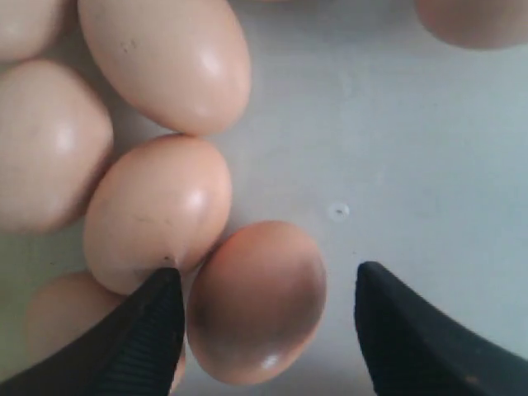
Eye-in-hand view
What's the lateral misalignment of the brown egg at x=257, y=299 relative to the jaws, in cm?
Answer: Left 0.3 cm
